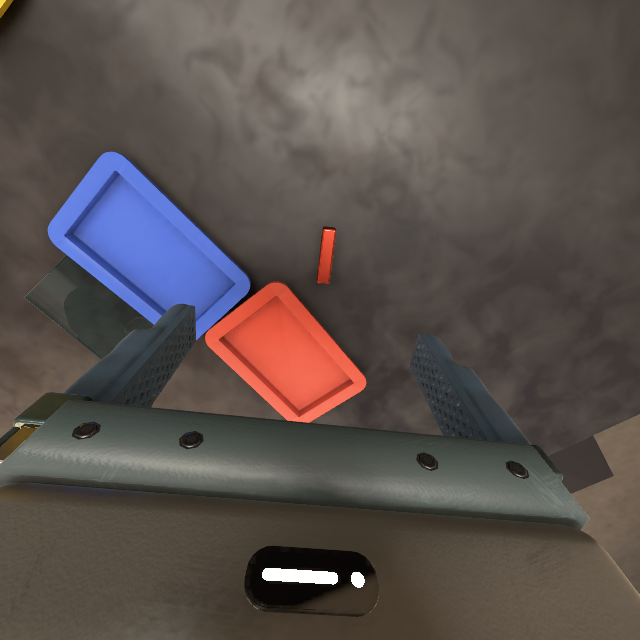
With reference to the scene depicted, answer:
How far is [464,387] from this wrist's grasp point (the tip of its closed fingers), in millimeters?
76

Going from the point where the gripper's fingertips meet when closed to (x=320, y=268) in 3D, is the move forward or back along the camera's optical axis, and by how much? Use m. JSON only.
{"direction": "forward", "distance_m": 0.126}

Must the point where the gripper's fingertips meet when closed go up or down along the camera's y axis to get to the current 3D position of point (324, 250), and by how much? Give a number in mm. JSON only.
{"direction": "up", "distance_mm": 70}

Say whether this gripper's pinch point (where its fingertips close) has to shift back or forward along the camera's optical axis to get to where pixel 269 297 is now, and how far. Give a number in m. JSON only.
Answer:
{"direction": "forward", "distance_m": 0.135}

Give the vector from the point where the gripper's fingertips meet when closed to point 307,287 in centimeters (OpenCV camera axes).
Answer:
(-0.6, -4.0, 14.6)

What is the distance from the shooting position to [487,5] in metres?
0.223

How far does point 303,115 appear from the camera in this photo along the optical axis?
0.249 m

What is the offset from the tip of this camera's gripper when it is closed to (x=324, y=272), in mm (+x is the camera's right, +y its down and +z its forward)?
(10, -51, 128)

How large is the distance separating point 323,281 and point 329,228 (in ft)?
0.155

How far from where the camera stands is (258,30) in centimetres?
22.7

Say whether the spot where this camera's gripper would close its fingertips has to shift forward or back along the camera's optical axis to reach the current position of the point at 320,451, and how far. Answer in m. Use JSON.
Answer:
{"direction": "back", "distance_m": 0.095}

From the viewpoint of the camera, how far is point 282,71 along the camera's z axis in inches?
9.35

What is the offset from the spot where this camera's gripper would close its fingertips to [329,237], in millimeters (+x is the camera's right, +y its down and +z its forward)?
(15, -80, 114)

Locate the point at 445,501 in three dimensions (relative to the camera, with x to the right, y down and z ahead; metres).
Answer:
(0.024, 0.035, 0.062)

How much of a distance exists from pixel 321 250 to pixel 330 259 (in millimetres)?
11

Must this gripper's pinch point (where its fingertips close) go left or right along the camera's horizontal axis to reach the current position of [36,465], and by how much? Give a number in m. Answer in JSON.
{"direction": "left", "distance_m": 0.044}

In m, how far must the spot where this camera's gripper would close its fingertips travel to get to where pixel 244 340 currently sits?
0.182

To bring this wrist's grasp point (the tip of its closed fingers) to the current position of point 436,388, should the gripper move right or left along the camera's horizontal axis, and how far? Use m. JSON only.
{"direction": "right", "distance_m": 0.056}

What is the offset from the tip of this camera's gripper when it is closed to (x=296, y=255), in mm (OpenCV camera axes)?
(-15, -68, 133)
